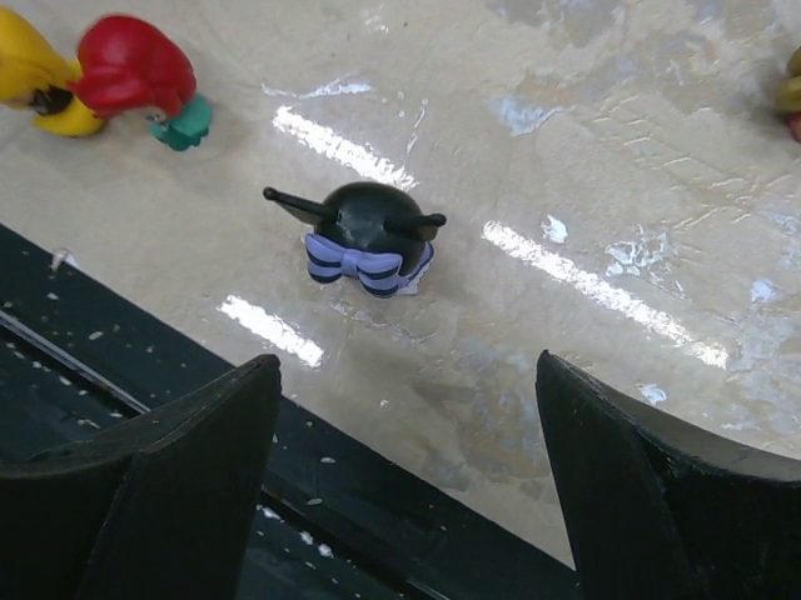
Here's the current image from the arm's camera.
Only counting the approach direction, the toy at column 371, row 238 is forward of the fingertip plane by twenty-seven millimetres.
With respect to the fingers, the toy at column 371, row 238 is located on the left.
